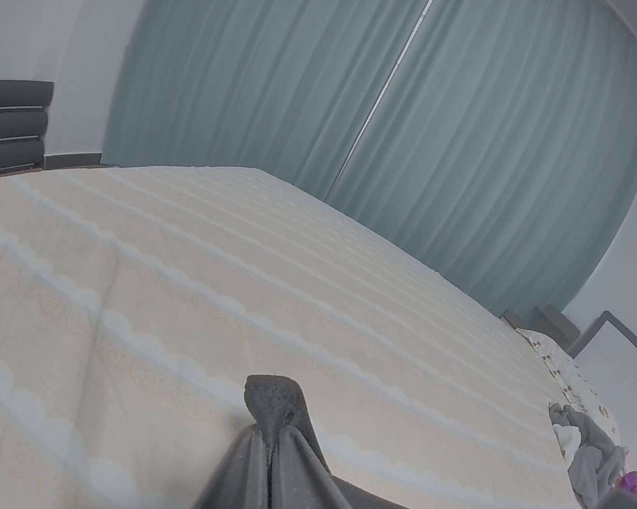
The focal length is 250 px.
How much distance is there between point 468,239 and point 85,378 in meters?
1.596

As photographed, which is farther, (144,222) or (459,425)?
(144,222)

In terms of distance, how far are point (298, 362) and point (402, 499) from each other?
5.01 inches

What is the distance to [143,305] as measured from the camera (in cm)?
15.3

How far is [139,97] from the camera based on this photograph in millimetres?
1381

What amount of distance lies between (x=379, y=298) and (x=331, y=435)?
0.289 meters

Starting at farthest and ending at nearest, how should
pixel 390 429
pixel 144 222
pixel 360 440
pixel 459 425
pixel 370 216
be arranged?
pixel 370 216
pixel 144 222
pixel 459 425
pixel 390 429
pixel 360 440

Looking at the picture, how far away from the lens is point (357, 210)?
1390 millimetres

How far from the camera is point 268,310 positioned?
22.8 cm

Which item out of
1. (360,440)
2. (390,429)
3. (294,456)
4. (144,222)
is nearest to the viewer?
(294,456)

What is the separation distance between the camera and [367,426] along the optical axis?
6.43 inches

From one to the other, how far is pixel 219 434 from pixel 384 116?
1455mm

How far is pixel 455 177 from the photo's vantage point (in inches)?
50.26

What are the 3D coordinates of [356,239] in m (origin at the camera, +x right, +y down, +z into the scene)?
(0.107, -0.043, 0.727)

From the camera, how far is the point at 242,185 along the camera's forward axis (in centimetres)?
66.6

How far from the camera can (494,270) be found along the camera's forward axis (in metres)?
1.380

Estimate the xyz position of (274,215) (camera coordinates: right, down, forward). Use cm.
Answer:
(-9.1, -8.3, 53.4)

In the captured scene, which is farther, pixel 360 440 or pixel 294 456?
pixel 360 440

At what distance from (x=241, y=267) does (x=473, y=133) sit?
1443mm

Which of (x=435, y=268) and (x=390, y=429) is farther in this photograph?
(x=435, y=268)

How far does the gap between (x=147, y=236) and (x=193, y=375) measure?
0.178m

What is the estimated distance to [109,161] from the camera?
156.2cm

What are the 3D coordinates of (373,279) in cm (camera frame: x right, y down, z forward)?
(10.5, 4.5, 48.7)
